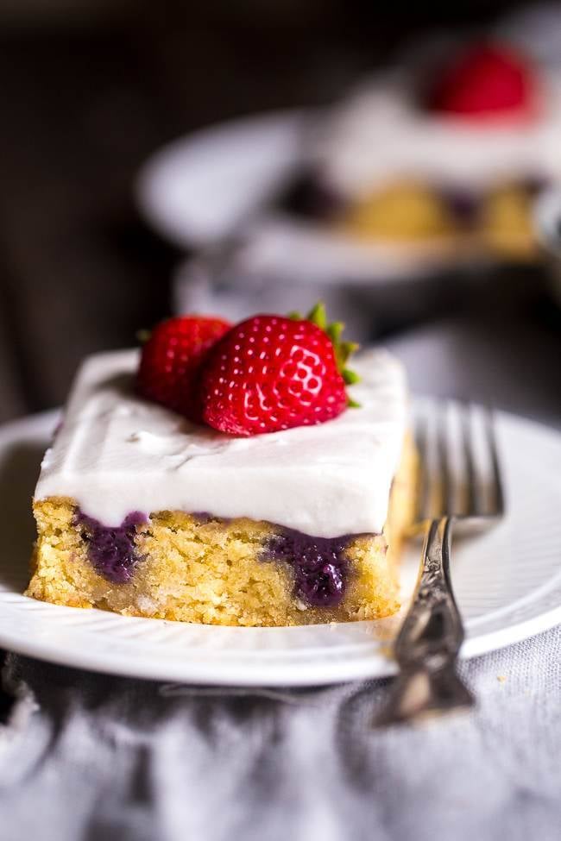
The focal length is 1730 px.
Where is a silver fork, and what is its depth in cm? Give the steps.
Pixel: (433, 582)
Opposite edges: (418, 717), (467, 406)
Apparent span = √((467 - 418)² + (717 - 406)²) = 315 px
True span ≈ 6.4 cm
Distance from the camera = focal length · true span / apparent span = 1730 · 6.4 / 315 = 35.1 cm
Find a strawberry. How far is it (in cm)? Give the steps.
Pixel: (276, 373)
Opposite edges: (202, 399), (356, 346)
Apparent span = √((356 - 202)² + (399 - 346)²) = 163 px
True span ≈ 3.4 cm
Distance from the camera = focal length · true span / apparent span = 1730 · 3.4 / 163 = 36.1 cm
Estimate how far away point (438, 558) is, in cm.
35.7
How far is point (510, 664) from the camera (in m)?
0.348
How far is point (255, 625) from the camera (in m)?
0.358
